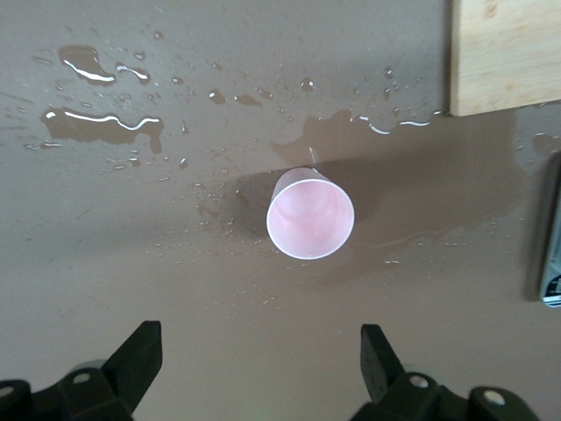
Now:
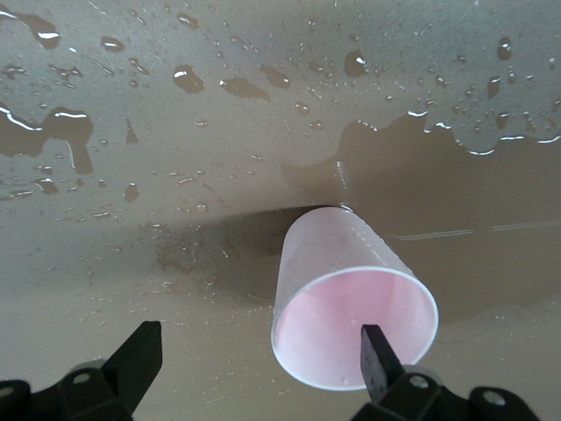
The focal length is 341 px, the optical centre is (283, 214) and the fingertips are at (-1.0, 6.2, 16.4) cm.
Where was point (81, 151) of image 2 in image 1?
[156, 140]
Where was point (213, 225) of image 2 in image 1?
[231, 183]
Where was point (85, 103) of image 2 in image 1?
[160, 113]
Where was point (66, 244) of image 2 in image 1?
[142, 199]
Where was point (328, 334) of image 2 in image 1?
[302, 239]
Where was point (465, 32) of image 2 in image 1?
[366, 65]
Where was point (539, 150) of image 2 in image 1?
[419, 129]
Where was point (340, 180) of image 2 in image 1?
[306, 151]
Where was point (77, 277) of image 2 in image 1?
[147, 222]
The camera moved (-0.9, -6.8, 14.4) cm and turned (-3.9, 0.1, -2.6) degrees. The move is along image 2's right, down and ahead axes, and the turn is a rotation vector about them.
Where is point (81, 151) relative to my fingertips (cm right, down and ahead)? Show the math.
In image 1: (156, 140)
Lens distortion: small
Without the rotation = (156, 140) rotated by (3.9, -0.1, 2.6) degrees = (157, 109)
Parallax in x = 157 - 81 = 76 px
Pixels from centre = 157 - 283 = -126 px
Depth = (focal length * move right - pixels from centre * move ahead) / parallax = (341 * (-0.9) - (-126) * 14.4) / 76 = (-306.9 - (-1814.4)) / 76 = 1507.5 / 76 = 19.8 cm
Right of the camera = (x - centre x) * depth / focal length = (81 - 283) * 19.8 / 341 = -11.7 cm
Down from the camera = (y - centre y) * depth / focal length = (151 - 214) * 19.8 / 341 = -3.7 cm
Offset = (right, down, depth) - fingertips = (-11.7, -3.7, 19.8) - (-1.0, 6.2, 16.4) = (-10.7, -9.9, 3.4) cm
Between the fingers? no
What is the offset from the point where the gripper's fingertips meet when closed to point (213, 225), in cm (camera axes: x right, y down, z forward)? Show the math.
In image 1: (231, 183)
Lens distortion: small
Without the rotation = (231, 183) rotated by (3.9, -0.1, 2.6) degrees = (232, 157)
Parallax in y = 157 - 225 = -68 px
Pixels from centre = 157 - 214 = -57 px
Depth = (focal length * move down - pixels from centre * move ahead) / parallax = (341 * (-6.8) - (-57) * 14.4) / (-68) = (-2318.8 - (-820.8)) / (-68) = -1498 / (-68) = 22.0 cm
Right of the camera = (x - centre x) * depth / focal length = (213 - 283) * 22.0 / 341 = -4.5 cm
Down from the camera = (y - centre y) * depth / focal length = (225 - 214) * 22.0 / 341 = 0.7 cm
Offset = (right, down, depth) - fingertips = (-4.5, 0.7, 22.0) - (-1.0, 6.2, 16.4) = (-3.5, -5.5, 5.6) cm
Between the fingers? no
